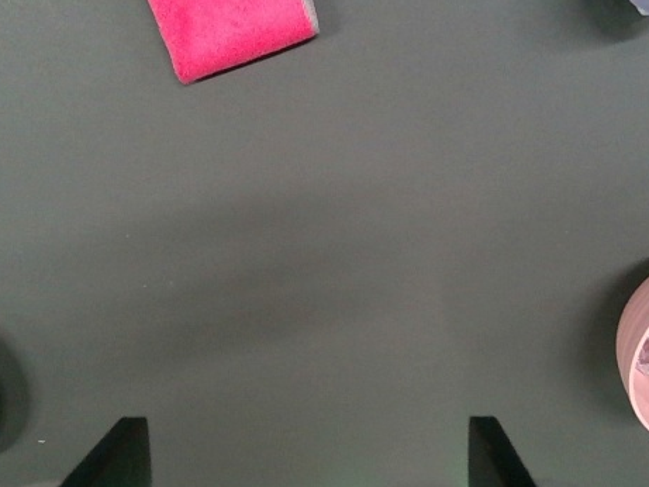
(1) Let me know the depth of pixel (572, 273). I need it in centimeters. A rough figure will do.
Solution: approximately 52 centimetres
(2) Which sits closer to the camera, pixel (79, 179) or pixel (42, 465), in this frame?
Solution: pixel (79, 179)
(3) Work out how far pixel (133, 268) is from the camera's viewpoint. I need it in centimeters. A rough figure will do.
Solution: approximately 53 centimetres
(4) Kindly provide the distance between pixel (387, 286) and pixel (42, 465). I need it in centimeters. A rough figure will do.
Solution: approximately 45 centimetres
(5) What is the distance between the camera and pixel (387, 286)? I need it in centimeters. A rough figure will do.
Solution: approximately 53 centimetres
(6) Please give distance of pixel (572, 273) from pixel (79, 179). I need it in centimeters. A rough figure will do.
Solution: approximately 47 centimetres
